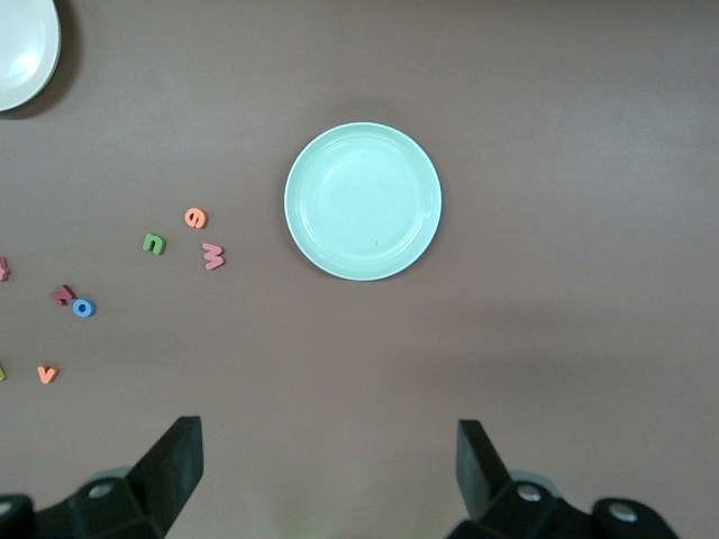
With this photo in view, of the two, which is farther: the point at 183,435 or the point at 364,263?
the point at 364,263

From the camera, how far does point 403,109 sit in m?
0.556

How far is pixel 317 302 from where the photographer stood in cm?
59.8

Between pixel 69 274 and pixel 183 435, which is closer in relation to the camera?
pixel 183 435

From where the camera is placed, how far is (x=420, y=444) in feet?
2.073

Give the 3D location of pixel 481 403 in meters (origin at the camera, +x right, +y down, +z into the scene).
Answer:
(0.171, 0.190, 0.622)

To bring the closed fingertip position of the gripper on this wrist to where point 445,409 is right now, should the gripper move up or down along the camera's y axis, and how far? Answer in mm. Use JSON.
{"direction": "down", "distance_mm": 139}

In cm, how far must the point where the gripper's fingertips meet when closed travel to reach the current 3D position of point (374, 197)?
43.6

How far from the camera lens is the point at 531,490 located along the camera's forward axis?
103mm

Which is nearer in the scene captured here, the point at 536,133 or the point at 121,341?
the point at 536,133

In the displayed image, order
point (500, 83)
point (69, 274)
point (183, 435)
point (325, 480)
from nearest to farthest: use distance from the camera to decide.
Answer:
1. point (183, 435)
2. point (500, 83)
3. point (69, 274)
4. point (325, 480)

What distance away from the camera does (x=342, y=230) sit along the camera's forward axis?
0.577m

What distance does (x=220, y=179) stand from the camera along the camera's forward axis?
1.867 feet

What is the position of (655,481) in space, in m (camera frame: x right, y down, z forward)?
(0.436, 0.313, 0.641)

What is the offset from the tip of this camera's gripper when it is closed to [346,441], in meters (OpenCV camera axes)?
(-0.012, 0.189, 0.468)

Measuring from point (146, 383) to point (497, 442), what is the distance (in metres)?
0.512

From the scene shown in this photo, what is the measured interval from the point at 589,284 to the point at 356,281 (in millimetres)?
320

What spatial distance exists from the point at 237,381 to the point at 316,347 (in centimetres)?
12.3

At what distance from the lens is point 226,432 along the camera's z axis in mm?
629

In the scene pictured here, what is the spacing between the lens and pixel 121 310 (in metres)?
0.598

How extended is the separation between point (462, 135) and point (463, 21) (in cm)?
13.7

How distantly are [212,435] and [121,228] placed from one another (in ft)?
1.044

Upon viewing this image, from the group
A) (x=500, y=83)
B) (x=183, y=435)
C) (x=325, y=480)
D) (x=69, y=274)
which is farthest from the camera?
(x=325, y=480)

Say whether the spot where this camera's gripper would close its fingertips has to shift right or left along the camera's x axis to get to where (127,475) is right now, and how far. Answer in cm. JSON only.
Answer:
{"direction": "left", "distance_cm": 5.1}

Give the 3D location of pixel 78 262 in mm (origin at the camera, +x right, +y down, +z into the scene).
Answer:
(-386, -12, 585)

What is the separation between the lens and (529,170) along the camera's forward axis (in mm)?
570

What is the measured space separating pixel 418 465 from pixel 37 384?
1.840 ft
